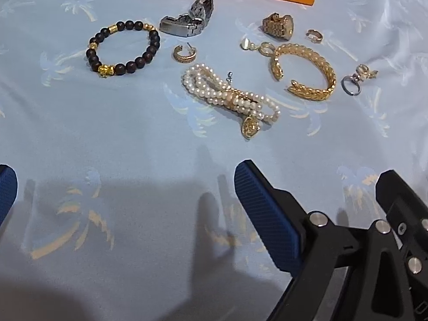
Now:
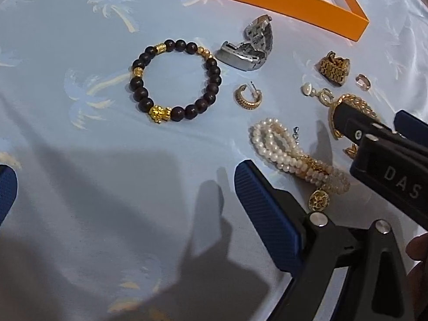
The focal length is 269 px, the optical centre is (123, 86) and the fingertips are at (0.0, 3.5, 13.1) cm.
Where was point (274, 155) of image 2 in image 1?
[201, 91]
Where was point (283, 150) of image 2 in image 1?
[211, 87]
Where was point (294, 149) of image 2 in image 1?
[220, 85]
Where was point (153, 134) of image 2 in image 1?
[100, 84]
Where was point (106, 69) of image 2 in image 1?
[69, 48]
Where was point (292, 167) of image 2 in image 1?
[219, 99]
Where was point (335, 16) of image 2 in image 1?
out of view
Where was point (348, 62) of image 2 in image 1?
[289, 17]
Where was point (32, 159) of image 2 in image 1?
[13, 109]
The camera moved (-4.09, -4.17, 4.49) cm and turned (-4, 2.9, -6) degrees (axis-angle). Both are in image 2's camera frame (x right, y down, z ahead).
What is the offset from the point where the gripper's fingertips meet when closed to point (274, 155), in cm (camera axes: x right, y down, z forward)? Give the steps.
Match in image 1: (201, 91)
Lens distortion: too large to triangulate
Depth: about 12.8 cm
Right of the camera: about 8.3 cm
Down from the camera: about 3.8 cm
From the fingertips = (right, down, depth) - fingertips = (8.3, 3.8, 12.8) - (0.0, 3.5, 13.1) = (8.3, 0.3, -0.3) cm
Between the fingers? no
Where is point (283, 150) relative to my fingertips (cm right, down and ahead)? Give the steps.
Match in image 1: (211, 87)
Lens distortion: too large to triangulate
Depth: about 13.0 cm
Right of the camera: about 9.1 cm
Down from the camera: about 3.7 cm
From the fingertips = (right, down, depth) - fingertips = (9.1, 3.7, 13.0) - (0.0, 3.5, 13.1) = (9.1, 0.2, -0.1) cm
Between the fingers? no
